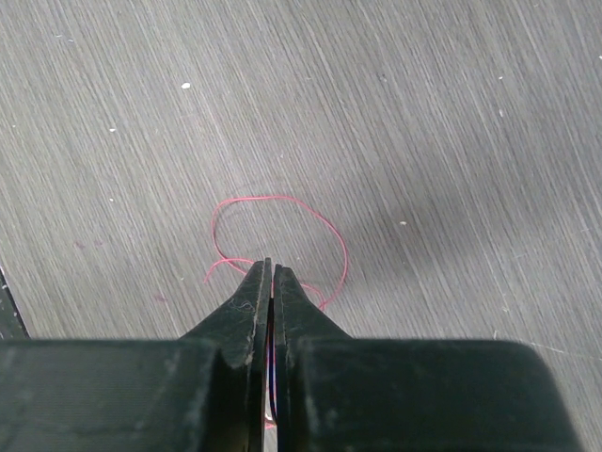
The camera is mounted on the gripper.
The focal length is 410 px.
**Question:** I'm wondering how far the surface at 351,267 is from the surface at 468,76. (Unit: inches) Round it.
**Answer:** 6 in

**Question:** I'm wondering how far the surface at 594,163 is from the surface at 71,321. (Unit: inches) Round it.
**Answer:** 15 in

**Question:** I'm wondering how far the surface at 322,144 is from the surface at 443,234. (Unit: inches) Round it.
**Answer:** 4 in

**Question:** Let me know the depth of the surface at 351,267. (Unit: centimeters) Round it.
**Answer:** 28 cm

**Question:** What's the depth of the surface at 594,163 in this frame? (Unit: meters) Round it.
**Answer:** 0.26 m

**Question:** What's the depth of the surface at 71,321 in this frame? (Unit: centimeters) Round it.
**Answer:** 30 cm

